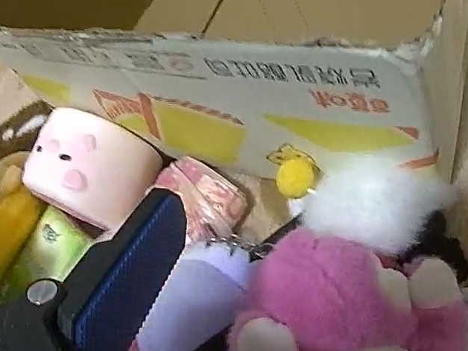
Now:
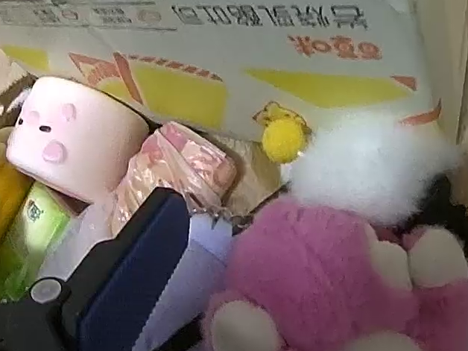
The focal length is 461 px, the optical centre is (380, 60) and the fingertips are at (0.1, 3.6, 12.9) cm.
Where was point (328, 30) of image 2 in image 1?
[345, 88]
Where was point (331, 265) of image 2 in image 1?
[343, 287]
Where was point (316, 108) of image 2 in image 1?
[327, 151]
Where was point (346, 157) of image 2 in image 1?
[355, 195]
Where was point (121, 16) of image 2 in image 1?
[153, 63]
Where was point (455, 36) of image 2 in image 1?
[453, 89]
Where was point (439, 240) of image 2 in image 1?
[436, 268]
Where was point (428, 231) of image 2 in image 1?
[426, 260]
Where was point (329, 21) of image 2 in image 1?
[347, 81]
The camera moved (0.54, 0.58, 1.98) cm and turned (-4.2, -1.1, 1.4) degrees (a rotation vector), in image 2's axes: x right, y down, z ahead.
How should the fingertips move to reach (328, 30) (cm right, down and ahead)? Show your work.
Match in image 1: (345, 88)
Lens distortion: small
Corrected for the turn = (345, 88) rotated by (4.2, 1.1, -1.4) degrees = (354, 55)
Parallax in x = 354 - 328 = 26 px
Pixels from centre = 354 - 380 = -26 px
Depth = (focal length · move right - pixels from centre · move ahead) / parallax = (461 · 0.54 - (-26) · 1.98) / 26 = (248.94 - (-51.48)) / 26 = 300.42 / 26 = 11.6 cm
Right of the camera = (x - centre x) · depth / focal length = (328 - 380) · 11.6 / 461 = -1.3 cm
Down from the camera = (y - centre y) · depth / focal length = (30 - 60) · 11.6 / 461 = -0.8 cm
From the fingertips = (right, down, depth) - fingertips = (-1.3, -0.8, 11.6) - (0.1, 3.6, 12.9) = (-1.4, -4.4, -1.3) cm
Between the fingers? no
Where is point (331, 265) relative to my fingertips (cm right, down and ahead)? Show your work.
Match in image 1: (343, 287)
Lens distortion: noticeable, but triangulation still works here
Corrected for the turn = (343, 287) rotated by (4.2, 1.1, -1.4) degrees = (358, 247)
Parallax in x = 358 - 331 = 27 px
Pixels from centre = 358 - 380 = -22 px
Depth = (focal length · move right - pixels from centre · move ahead) / parallax = (461 · 0.54 - (-22) · 1.98) / 27 = (248.94 - (-43.56)) / 27 = 292.5 / 27 = 10.8 cm
Right of the camera ≈ -1.2 cm
Down from the camera ≈ 5.2 cm
From the fingertips = (right, down, depth) - fingertips = (-1.2, 5.2, 10.8) - (0.1, 3.6, 12.9) = (-1.3, 1.6, -2.1) cm
Between the fingers? maybe
